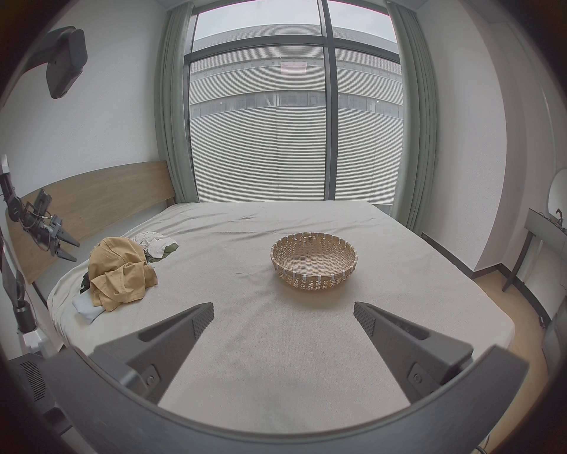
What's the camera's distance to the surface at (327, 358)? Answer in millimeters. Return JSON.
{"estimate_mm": 237}

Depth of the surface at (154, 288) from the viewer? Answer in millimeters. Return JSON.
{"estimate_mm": 410}

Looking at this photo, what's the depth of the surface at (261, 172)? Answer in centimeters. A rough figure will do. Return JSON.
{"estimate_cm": 143}

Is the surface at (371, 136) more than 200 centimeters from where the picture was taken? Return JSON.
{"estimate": false}

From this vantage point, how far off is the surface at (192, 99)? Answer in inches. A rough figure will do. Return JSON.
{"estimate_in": 45}

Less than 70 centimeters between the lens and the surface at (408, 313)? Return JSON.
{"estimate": true}

